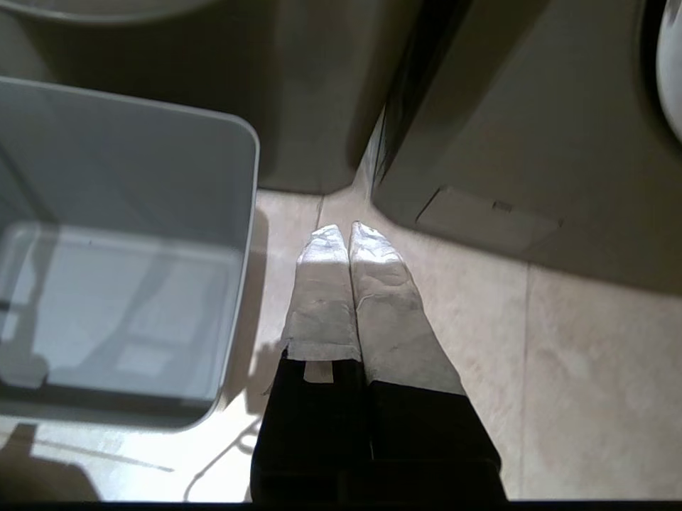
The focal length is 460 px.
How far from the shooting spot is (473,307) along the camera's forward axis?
0.71m

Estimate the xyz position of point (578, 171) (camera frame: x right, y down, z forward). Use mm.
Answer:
(258, -92, 517)

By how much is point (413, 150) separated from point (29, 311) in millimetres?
548

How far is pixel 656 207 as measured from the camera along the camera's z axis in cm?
55.1

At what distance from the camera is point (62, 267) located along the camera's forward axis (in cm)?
61.8

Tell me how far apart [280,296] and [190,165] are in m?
0.26

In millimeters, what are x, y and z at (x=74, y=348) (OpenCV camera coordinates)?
(-355, 123, 587)

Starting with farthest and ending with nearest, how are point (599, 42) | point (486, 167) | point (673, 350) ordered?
point (673, 350) → point (486, 167) → point (599, 42)

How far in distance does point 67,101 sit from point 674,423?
0.90 meters

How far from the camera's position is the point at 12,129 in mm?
432

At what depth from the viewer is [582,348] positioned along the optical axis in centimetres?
72.1

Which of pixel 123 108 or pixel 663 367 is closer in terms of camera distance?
pixel 123 108

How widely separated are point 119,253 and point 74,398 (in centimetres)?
20.4

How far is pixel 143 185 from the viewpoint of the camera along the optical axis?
0.52m

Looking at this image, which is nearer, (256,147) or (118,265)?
(256,147)

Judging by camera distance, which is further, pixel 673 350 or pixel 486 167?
pixel 673 350

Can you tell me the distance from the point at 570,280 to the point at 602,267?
5.6 cm

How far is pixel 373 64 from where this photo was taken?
0.47m

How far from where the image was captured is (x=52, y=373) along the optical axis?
571 millimetres

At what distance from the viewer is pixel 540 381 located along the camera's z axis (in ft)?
2.27

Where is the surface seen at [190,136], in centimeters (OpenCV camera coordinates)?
(-14.4, -11.4, 43.1)

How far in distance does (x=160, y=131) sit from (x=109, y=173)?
0.12 metres

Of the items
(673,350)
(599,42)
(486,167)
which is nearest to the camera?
(599,42)
